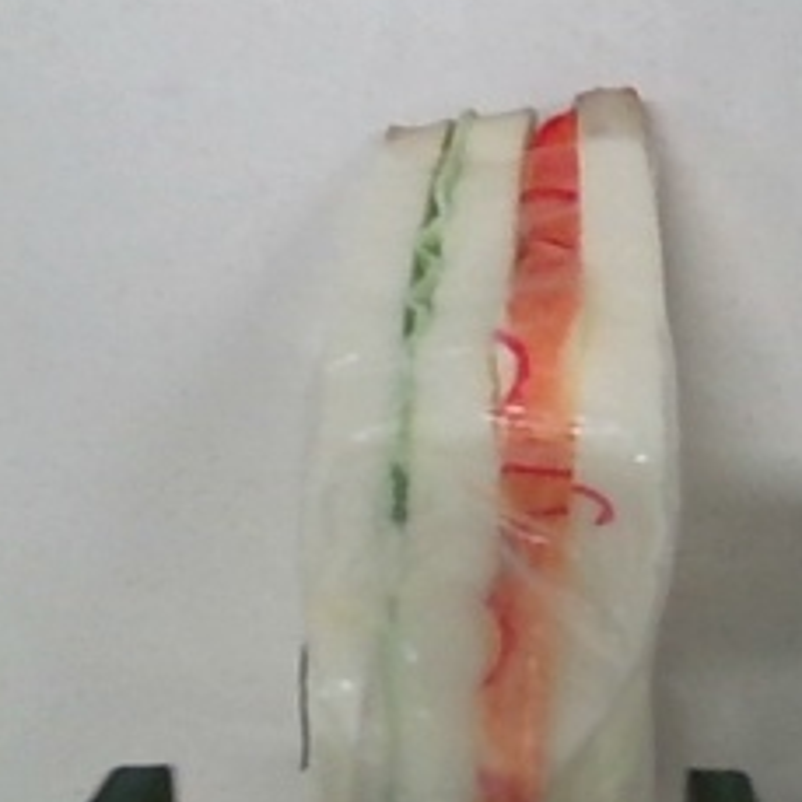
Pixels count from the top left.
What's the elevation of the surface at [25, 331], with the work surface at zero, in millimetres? 0
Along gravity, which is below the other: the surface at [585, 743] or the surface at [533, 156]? surface at [533, 156]
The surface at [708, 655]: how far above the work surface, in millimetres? 0
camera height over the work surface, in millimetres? 243
